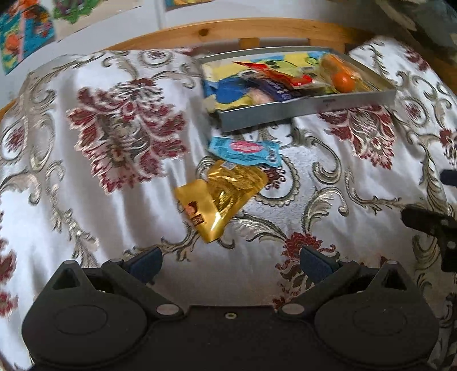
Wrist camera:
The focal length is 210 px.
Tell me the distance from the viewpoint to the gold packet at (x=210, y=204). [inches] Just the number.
8.0
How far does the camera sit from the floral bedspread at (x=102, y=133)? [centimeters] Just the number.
19.0
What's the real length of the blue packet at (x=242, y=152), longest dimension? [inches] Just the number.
3.5
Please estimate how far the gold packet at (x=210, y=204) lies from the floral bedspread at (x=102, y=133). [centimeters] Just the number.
13.9
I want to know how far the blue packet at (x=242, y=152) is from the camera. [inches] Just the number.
10.2
